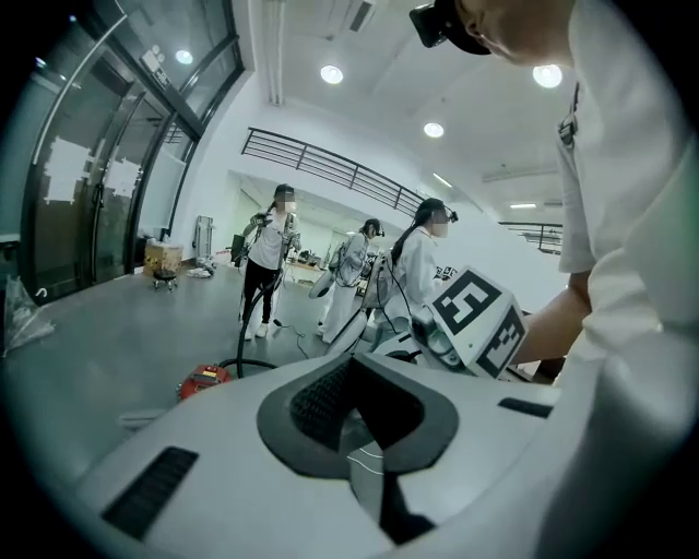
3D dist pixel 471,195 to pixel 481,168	1.37 metres
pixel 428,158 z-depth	4.87 metres
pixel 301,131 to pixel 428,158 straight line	4.34 metres
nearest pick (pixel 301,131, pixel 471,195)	pixel 301,131
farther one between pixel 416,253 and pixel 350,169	pixel 350,169
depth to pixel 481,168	4.60 metres
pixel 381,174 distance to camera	4.56 metres
